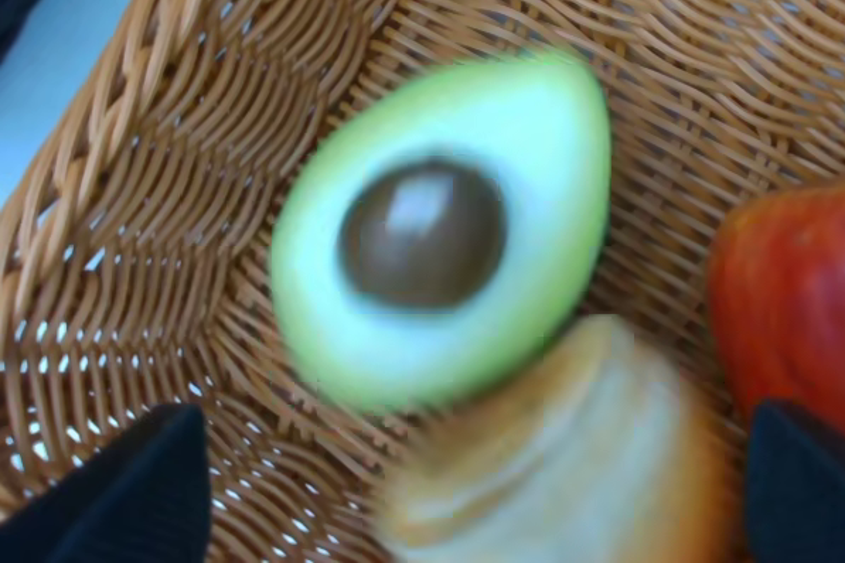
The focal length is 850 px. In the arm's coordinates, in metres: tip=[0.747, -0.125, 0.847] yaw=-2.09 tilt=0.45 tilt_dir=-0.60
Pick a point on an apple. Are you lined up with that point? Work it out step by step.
Apple: at (807, 269)
Going straight down, the gripper lands at: (463, 396)
Gap right in the picture ≈ 0.060 m
Gap up in the picture ≈ 0.025 m
Picture right, in the arm's axes = (cos(yaw), sin(yaw)) = (cos(-2.09), sin(-2.09)) = (-0.496, -0.868)
Picture up, in the arm's axes = (-sin(yaw), cos(yaw)) = (0.868, -0.496)
Move = gap right × picture right + gap up × picture up = 0.060 × (-0.496, -0.868) + 0.025 × (0.868, -0.496) = (-0.008, -0.064) m
New position = tip + move = (0.747, -0.125) + (-0.008, -0.064) = (0.739, -0.189) m
Length of the move = √((-0.008)² + (-0.064)²) = 0.064 m
Lined up (within 0.02 m)? 0.064 ≥ 0.02, so no
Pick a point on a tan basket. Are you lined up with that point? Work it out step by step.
Tan basket: at (733, 12)
Going straight down, the gripper lands at: (463, 396)
Gap right in the picture ≈ 0.063 m
Gap up in the picture ≈ 0.085 m
Picture right, in the arm's axes = (cos(yaw), sin(yaw)) = (cos(-2.09), sin(-2.09)) = (-0.496, -0.868)
Picture up, in the arm's axes = (-sin(yaw), cos(yaw)) = (0.868, -0.496)
Move = gap right × picture right + gap up × picture up = 0.063 × (-0.496, -0.868) + 0.085 × (0.868, -0.496) = (0.043, -0.097) m
New position = tip + move = (0.747, -0.125) + (0.043, -0.097) = (0.790, -0.222) m
Length of the move = √(0.043² + (-0.097)²) = 0.106 m
Lined up (within 0.02 m)? 0.106 ≥ 0.02, so no
